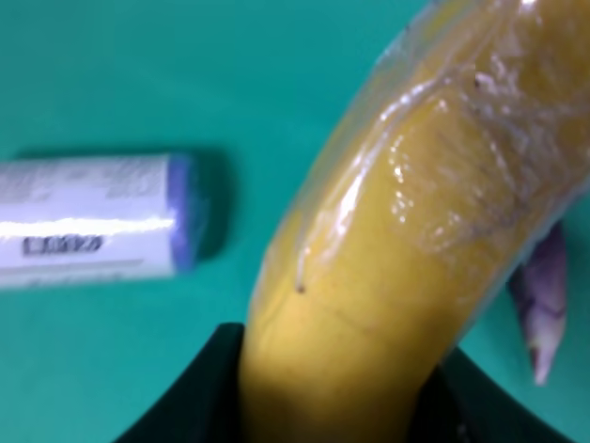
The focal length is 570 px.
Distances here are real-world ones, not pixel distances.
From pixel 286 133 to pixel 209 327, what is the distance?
0.414 feet

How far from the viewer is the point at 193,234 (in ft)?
0.99

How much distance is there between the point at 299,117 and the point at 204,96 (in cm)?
6.0

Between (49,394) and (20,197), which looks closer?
(20,197)

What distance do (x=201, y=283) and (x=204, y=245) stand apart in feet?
0.07

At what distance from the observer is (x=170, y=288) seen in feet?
1.12

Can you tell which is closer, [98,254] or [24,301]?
[98,254]

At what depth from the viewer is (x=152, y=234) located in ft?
0.95

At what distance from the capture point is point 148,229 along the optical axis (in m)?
0.29

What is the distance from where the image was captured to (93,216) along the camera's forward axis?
285 millimetres

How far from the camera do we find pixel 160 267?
303mm

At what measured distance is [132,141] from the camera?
348mm

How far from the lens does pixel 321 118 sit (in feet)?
1.15

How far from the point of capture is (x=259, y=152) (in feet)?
1.14

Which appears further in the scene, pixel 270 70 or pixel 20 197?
pixel 270 70

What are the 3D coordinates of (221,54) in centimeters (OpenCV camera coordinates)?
(-4.6, -10.3, 35.4)

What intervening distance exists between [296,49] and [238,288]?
15.1 cm

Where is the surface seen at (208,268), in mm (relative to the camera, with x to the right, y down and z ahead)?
(-52, 28, 343)

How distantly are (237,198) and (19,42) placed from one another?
165 millimetres

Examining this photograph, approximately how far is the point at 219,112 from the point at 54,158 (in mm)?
103

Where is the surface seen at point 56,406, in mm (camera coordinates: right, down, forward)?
(-138, 107, 334)
